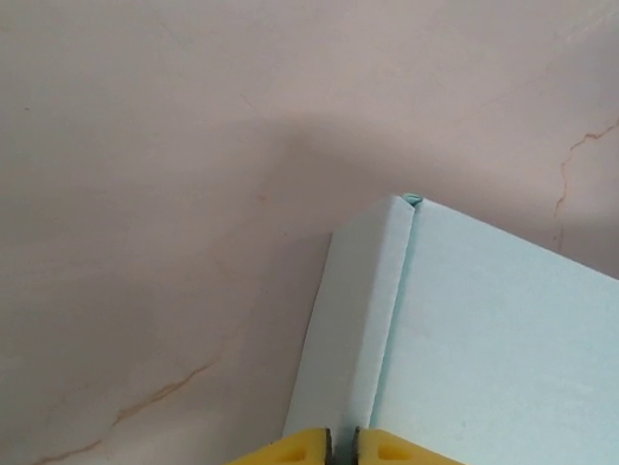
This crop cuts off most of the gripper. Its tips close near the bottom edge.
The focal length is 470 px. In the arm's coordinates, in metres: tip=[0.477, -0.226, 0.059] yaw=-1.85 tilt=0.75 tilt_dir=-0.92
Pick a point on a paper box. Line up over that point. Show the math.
Paper box: pixel (524, 388)
Going straight down, the gripper lands at: (274, 425)
Gap right in the image: about 0.048 m
Gap up in the image: about 0.011 m
Image right, in the arm's axes = (cos(yaw), sin(yaw)) = (cos(-1.85), sin(-1.85)) = (-0.276, -0.961)
Image up, in the arm's axes = (-sin(yaw), cos(yaw)) = (0.961, -0.276)
Move = gap right * image right + gap up * image up = 0.048 * (-0.276, -0.961) + 0.011 * (0.961, -0.276) = (-0.003, -0.049) m
New position = tip + move = (0.477, -0.226) + (-0.003, -0.049) = (0.474, -0.275) m
Distance to move = sqrt((-0.003)^2 + (-0.049)^2) = 0.049 m
Lined up already (within 0.02 m)? 0.049 >= 0.02, so no
